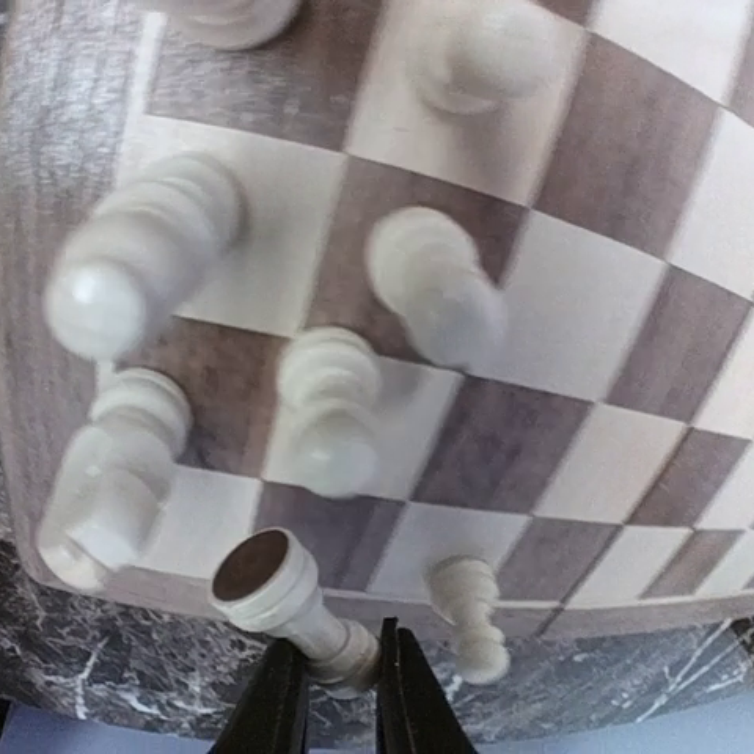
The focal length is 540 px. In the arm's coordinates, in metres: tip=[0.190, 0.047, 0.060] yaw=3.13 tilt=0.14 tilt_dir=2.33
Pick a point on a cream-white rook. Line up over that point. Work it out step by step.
Cream-white rook: pixel (266, 588)
Spot straight below the gripper: (332, 558)
Offset right in the image ≈ -0.011 m
Offset up in the image ≈ 0.032 m, after correcting for the viewing angle (in raw pixels, the point is below the landing spot)
Image right, in the arm's axes = (cos(yaw), sin(yaw)) = (cos(3.13), sin(3.13)) = (-1.000, 0.012)
Image up, in the arm's axes = (-sin(yaw), cos(yaw)) = (-0.012, -1.000)
Move = offset right · image right + offset up · image up = -0.011 · (-1.000, 0.012) + 0.032 · (-0.012, -1.000) = (0.011, -0.032) m
Goal = tip + move = (0.190, 0.047) + (0.011, -0.032) = (0.201, 0.015) m
Distance to move = √(0.011² + (-0.032)²) = 0.034 m
Lined up already (within 0.02 m)? 0.034 ≥ 0.02, so no
